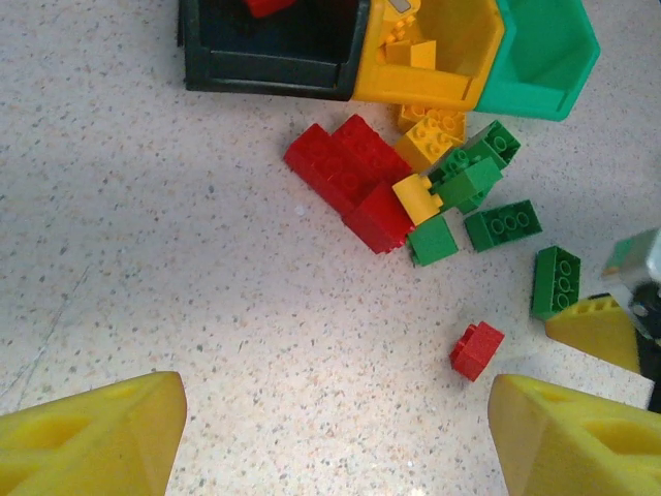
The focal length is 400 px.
For this image, determine the depth of pixel 554,221. (in meters) Just the number. 0.397
I want to know how far pixel 284,44 is from the camera. (in meters) Just the number. 0.327
How far is it from pixel 624,302 over to pixel 472,431? (in meters) Just the number. 0.160
Pixel 624,302 and pixel 63,265: which of them is farther from the lens? pixel 63,265
If I drew a straight line from pixel 63,265 to pixel 640,366, how long would it be? (in meters) Just the number. 0.370
Am I right that pixel 276,437 is closer to the camera than pixel 472,431, or not? yep
Camera-to-pixel 640,366 range? (in meters) Just the number. 0.266
what's the real distance pixel 284,44 to pixel 554,221
(in meters) Just the number. 0.304
